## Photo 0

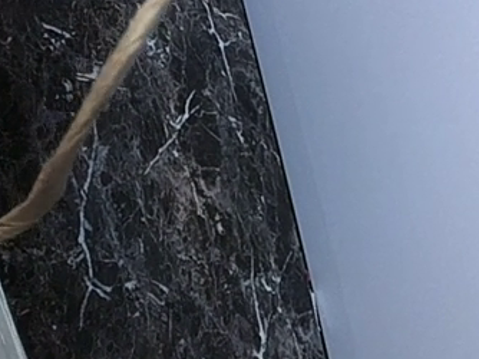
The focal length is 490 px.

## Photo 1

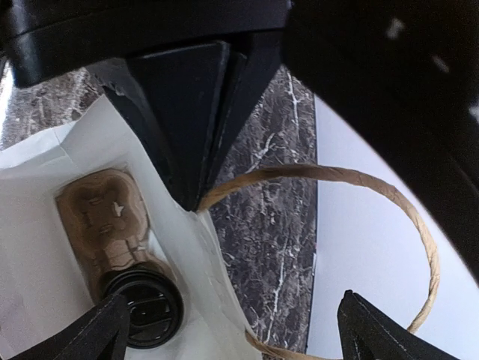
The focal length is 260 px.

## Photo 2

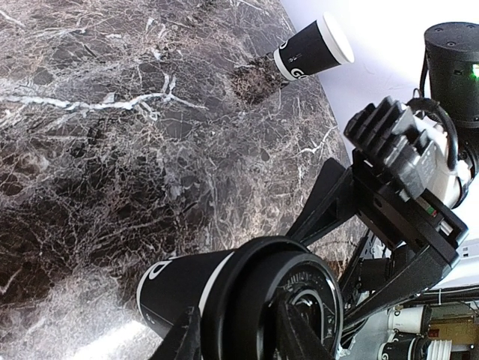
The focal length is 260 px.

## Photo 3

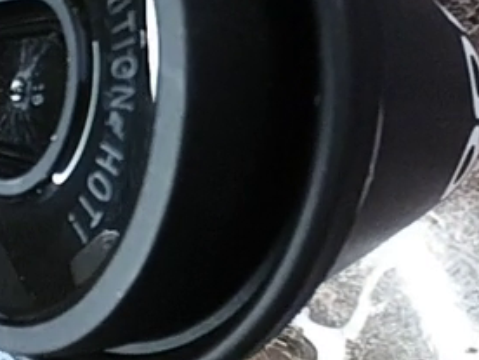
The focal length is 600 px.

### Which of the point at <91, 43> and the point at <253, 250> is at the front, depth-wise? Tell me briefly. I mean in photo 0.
That's the point at <91, 43>.

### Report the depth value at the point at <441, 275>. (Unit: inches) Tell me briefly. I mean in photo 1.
It's about 15.9 inches away.

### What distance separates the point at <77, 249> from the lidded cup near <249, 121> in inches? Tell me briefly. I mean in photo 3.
Around 1.0 inches, point to point.

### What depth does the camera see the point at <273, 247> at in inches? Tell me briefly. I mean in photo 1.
Looks like 21.6 inches.

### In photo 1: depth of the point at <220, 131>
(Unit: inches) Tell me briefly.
3.1 inches.

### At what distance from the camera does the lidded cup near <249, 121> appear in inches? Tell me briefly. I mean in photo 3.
2.3 inches or so.

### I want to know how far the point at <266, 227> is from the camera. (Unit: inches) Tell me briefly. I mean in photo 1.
I'd say 21.1 inches.

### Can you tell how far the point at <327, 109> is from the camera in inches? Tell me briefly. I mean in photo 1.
26.8 inches, roughly.

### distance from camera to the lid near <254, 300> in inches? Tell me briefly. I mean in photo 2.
Close to 3.5 inches.

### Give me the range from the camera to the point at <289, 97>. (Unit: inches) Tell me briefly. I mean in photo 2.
It's about 15.2 inches away.

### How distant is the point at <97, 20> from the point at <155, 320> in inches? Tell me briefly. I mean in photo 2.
That's roughly 9.8 inches.

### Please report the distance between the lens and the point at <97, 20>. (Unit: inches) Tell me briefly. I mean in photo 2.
I'd estimate 7.2 inches.

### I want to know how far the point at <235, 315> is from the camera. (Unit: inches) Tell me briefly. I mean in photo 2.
The point at <235, 315> sits about 3.5 inches away.

